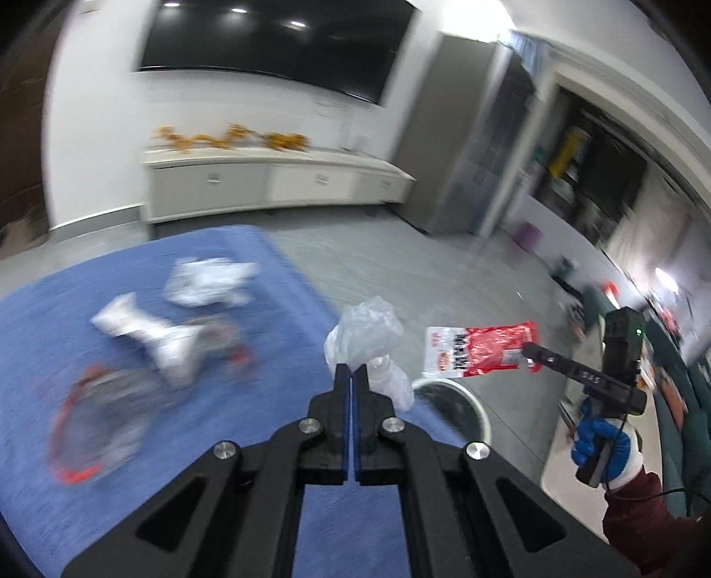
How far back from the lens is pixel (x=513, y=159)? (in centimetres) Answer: 212.9 cm.
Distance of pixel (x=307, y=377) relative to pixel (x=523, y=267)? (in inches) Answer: 121.0 in.
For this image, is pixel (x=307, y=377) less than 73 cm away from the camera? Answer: Yes.
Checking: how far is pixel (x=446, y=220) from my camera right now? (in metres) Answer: 2.115 m.
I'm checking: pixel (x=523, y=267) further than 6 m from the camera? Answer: No.
